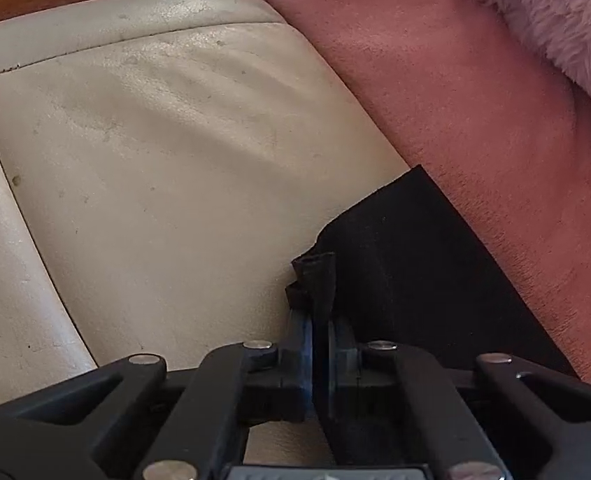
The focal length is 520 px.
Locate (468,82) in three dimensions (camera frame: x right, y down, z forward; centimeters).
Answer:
(9.4, -8.5, 26.3)

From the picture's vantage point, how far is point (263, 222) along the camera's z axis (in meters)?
0.202

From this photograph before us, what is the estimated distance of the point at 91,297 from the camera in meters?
0.161

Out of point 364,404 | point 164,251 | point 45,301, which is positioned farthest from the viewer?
point 164,251

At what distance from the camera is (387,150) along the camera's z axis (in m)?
0.248

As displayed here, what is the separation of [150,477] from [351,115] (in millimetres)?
215

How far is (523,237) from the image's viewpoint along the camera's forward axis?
246 millimetres

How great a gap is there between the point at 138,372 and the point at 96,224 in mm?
98

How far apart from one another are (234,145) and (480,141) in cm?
13.0

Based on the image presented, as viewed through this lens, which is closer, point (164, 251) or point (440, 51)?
point (164, 251)

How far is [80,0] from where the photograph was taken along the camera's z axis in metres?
0.788

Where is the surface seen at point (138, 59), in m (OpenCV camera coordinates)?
(-0.070, -0.078, 0.212)

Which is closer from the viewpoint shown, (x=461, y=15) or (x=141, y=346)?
(x=141, y=346)

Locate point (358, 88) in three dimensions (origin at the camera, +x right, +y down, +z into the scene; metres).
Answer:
(0.033, -0.079, 0.263)

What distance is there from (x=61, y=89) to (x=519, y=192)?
8.74 inches

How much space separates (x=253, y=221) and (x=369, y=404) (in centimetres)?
11.2

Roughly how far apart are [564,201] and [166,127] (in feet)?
0.660

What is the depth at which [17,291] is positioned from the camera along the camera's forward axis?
15.1 centimetres

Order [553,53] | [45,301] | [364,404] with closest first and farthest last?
[364,404], [45,301], [553,53]

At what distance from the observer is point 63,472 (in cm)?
5.9

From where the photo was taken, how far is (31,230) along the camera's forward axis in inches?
6.37

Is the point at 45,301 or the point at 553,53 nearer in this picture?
the point at 45,301

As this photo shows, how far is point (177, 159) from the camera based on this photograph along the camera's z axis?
198mm
